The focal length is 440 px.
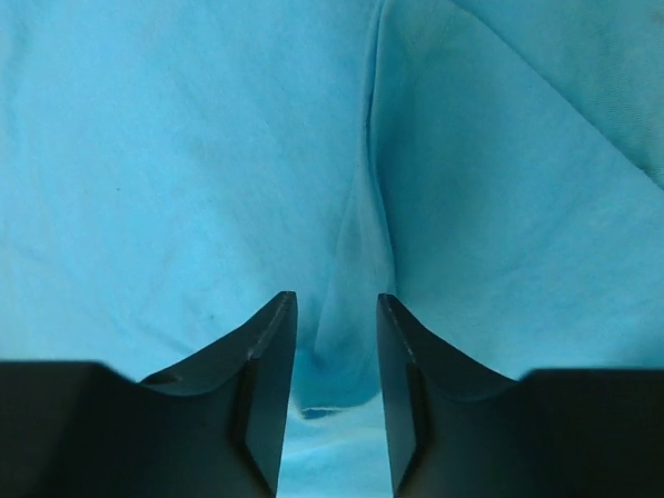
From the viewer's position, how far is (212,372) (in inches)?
3.10

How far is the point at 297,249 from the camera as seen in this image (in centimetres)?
18.7

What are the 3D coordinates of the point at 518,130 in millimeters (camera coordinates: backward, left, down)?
(-129, -56, -36)

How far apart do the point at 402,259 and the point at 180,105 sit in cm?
11.3

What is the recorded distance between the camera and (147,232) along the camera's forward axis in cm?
22.6

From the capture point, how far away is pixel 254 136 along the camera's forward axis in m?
0.174

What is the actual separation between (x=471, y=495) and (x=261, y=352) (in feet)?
0.164

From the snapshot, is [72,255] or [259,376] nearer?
[259,376]

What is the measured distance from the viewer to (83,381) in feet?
0.118

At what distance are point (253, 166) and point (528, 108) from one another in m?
0.105

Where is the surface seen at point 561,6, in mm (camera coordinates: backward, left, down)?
(-114, -61, -65)

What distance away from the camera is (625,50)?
11.1cm

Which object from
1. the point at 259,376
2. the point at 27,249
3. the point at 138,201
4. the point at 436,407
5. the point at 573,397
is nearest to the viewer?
the point at 573,397

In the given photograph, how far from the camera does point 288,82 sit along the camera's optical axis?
0.520 ft

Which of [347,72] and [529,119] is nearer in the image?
[529,119]

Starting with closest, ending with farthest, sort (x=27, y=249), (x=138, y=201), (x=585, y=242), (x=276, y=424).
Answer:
(x=276, y=424), (x=585, y=242), (x=138, y=201), (x=27, y=249)

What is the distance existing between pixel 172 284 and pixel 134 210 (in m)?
0.043

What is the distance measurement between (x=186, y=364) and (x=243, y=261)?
0.393 feet

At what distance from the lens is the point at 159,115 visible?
7.55 inches

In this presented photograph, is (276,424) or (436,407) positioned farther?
(276,424)

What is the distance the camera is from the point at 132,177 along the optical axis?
0.705 ft

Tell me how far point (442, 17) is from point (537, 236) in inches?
2.89

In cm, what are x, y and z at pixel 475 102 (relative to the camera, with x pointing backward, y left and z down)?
(-13.2, -4.4, -4.5)
